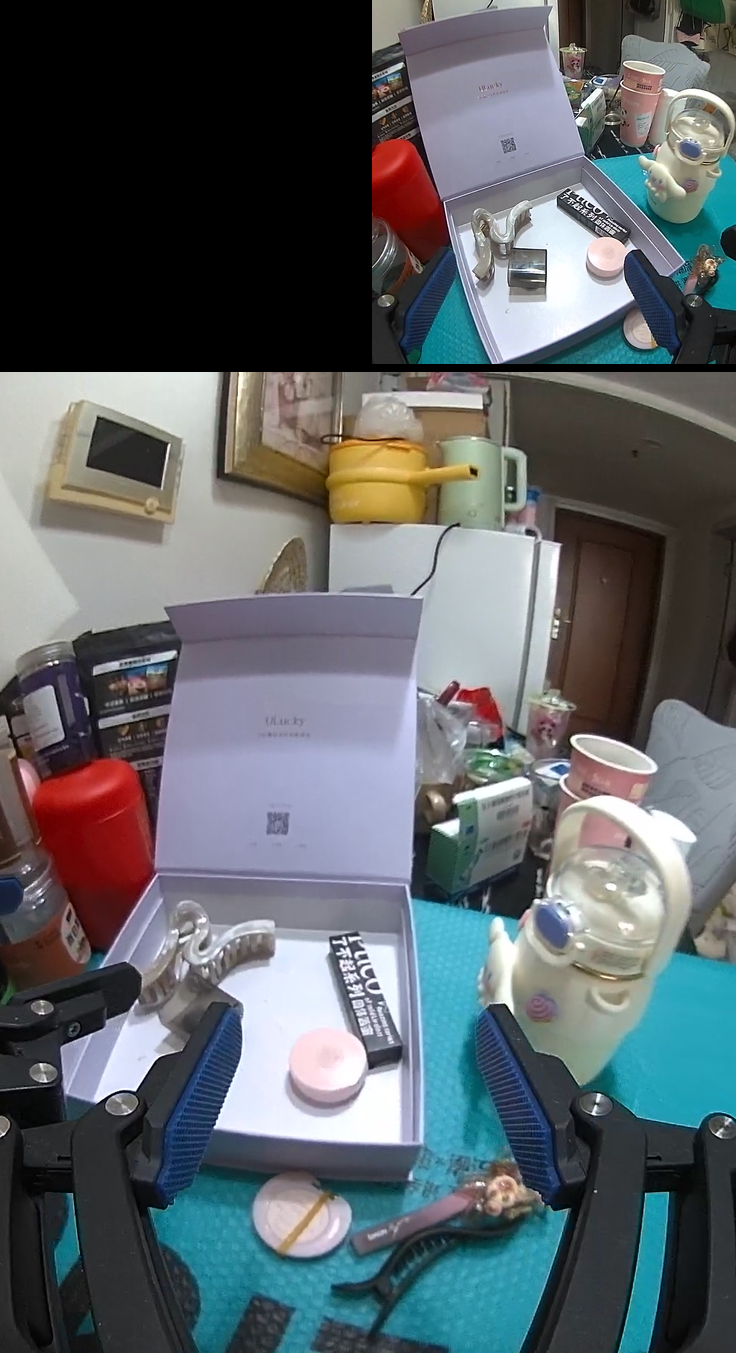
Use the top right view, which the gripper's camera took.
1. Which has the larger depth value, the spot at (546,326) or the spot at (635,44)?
The spot at (635,44).
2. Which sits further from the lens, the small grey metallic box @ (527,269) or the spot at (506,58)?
The spot at (506,58).
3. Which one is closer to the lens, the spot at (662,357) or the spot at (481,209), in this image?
The spot at (662,357).
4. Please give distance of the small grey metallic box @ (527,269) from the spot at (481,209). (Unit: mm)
Roughly 99 millimetres.
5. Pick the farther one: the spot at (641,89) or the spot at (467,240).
The spot at (641,89).
